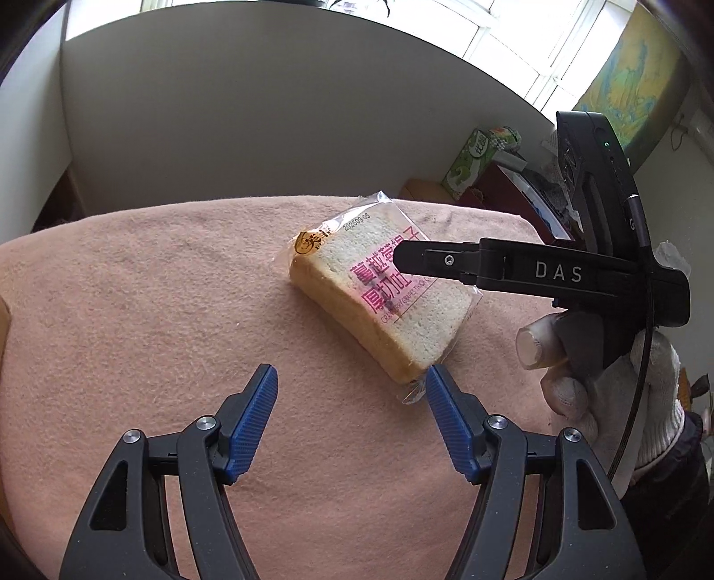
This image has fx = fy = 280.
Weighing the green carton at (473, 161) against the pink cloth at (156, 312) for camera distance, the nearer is the pink cloth.
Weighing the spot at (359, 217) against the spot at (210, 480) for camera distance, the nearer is the spot at (210, 480).
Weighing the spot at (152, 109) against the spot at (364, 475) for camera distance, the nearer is the spot at (364, 475).
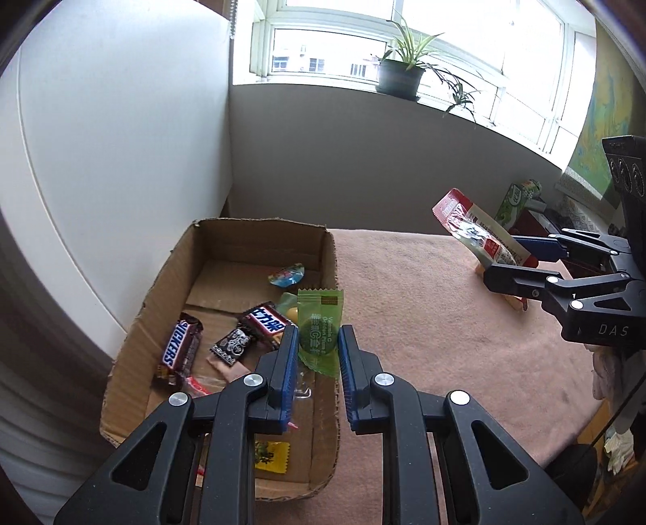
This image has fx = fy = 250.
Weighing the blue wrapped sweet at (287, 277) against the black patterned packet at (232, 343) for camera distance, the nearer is the black patterned packet.
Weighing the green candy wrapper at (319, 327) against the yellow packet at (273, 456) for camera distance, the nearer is the green candy wrapper.
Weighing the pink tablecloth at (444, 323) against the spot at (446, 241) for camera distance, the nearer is the pink tablecloth at (444, 323).
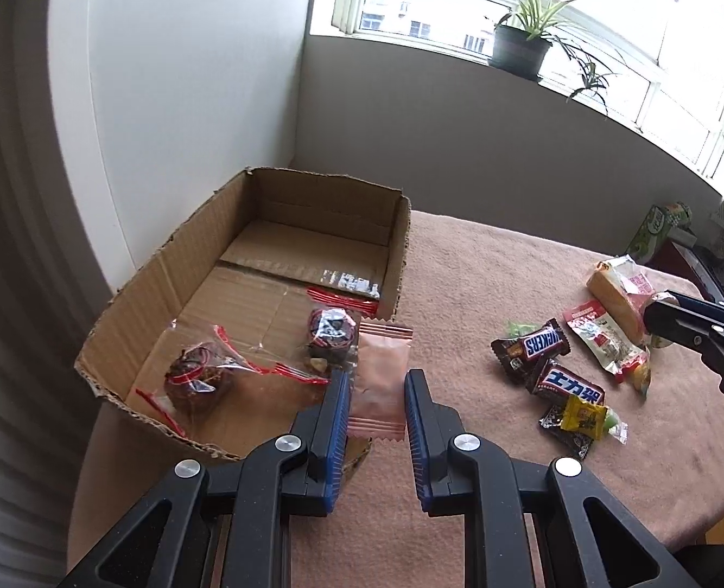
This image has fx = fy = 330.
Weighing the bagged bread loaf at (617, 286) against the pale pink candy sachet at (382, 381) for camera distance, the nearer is the pale pink candy sachet.
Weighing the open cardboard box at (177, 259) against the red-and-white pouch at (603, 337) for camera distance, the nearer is the open cardboard box.
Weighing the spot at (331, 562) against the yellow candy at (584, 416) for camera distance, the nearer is the spot at (331, 562).
